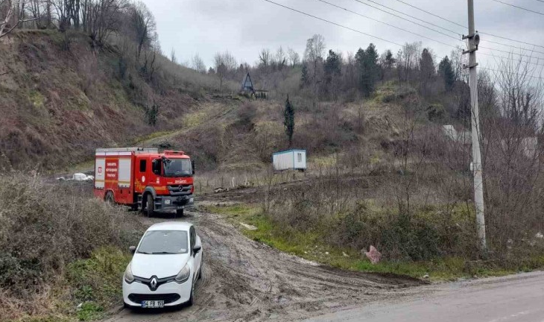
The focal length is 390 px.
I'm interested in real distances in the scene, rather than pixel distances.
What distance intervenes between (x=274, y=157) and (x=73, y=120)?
24.7m

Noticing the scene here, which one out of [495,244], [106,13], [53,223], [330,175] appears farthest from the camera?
[106,13]

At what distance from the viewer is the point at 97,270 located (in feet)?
33.3

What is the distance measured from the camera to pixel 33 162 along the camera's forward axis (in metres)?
38.9

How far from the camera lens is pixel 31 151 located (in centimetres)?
3981

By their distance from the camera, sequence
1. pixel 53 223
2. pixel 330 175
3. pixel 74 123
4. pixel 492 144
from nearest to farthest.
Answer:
pixel 53 223
pixel 492 144
pixel 330 175
pixel 74 123

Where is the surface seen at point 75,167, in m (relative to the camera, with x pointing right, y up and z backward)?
(-20.90, -0.68, -41.64)

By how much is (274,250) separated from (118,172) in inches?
446

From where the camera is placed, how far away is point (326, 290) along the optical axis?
33.3 feet

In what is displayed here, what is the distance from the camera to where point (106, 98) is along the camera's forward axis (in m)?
56.4

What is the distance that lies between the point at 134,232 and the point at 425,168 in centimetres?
1180

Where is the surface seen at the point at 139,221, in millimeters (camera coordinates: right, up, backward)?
(-5910, -2714, -17527)

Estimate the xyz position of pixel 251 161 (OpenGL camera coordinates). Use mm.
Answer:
(-2883, -55, -55190)

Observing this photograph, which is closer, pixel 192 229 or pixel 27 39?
pixel 192 229

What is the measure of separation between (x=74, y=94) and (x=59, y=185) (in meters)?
41.9

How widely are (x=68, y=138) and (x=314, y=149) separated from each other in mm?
33347

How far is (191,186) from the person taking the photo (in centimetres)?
2146

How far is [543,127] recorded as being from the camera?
688 inches

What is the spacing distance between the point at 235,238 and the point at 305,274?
18.5 feet

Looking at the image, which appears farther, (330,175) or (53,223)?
(330,175)

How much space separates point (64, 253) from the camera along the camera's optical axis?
9.77m

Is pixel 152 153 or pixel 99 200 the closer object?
pixel 99 200

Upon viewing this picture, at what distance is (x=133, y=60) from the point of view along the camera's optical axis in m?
72.9
